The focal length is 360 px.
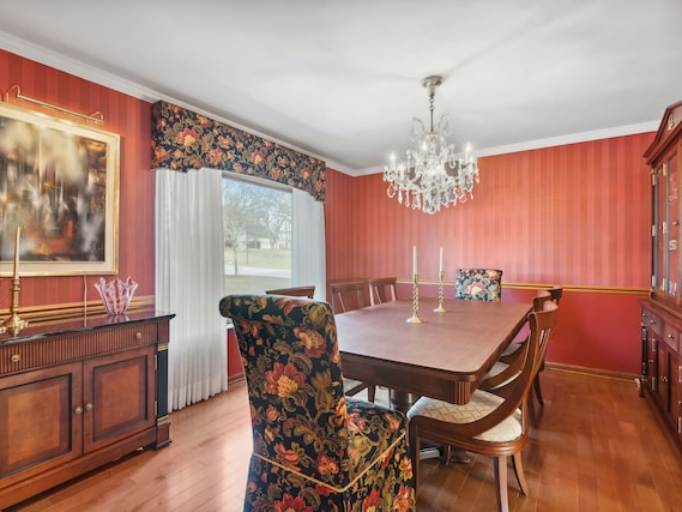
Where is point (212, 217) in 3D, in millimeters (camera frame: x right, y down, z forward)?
(-1109, -332, 3032)

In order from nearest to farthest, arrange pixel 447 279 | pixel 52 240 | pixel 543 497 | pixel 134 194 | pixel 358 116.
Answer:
pixel 543 497
pixel 52 240
pixel 134 194
pixel 358 116
pixel 447 279

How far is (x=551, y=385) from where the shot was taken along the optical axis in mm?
3371

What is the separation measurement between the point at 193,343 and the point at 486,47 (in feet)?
9.61

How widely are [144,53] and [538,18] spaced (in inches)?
88.0

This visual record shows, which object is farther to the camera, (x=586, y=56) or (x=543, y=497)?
(x=586, y=56)

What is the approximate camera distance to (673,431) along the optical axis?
221 cm

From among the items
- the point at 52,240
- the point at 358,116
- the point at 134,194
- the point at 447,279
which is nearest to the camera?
the point at 52,240

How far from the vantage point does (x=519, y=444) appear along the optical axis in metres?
1.52

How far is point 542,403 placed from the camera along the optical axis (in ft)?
9.45

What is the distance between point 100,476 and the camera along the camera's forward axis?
1900mm

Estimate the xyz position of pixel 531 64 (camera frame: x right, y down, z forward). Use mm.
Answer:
(1212, -1224, 2305)

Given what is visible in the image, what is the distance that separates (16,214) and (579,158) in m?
4.72

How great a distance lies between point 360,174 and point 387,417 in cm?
411

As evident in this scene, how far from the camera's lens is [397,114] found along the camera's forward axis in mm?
3127

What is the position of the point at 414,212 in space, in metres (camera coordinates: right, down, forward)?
(0.96, -0.57, 4.71)

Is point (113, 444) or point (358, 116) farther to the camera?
point (358, 116)

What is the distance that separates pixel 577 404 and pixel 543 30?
8.93ft

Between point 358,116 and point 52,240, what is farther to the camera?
point 358,116

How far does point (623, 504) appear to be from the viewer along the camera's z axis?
175 centimetres

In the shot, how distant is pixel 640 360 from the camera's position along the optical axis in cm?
341

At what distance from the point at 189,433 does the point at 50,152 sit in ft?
6.56

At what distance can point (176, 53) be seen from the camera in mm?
2133
